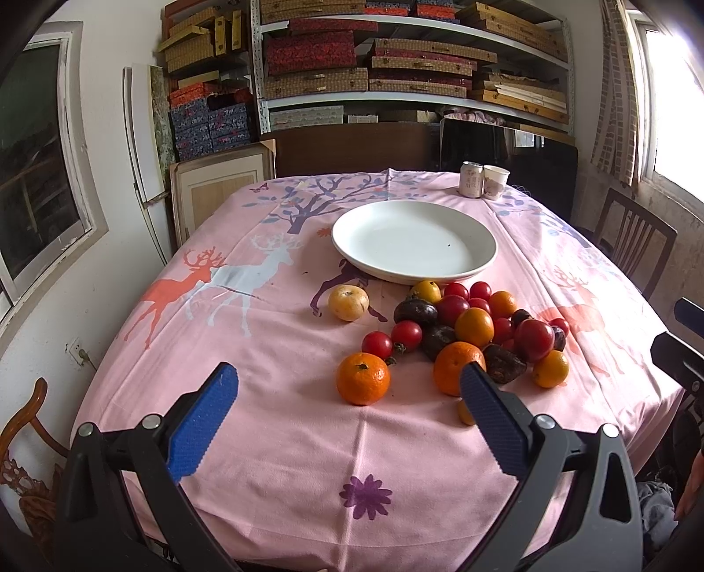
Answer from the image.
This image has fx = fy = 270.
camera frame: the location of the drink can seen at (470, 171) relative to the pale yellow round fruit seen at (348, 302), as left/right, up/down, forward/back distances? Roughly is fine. Right 316 millimetres, then up 319 millimetres, then forward 313 millimetres.
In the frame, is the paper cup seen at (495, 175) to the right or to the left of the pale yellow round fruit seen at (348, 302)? Right.
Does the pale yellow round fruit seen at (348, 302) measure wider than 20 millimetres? Yes.
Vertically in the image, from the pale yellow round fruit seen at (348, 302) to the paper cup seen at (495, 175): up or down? Up.
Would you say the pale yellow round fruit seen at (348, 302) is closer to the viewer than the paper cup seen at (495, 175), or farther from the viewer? Closer.
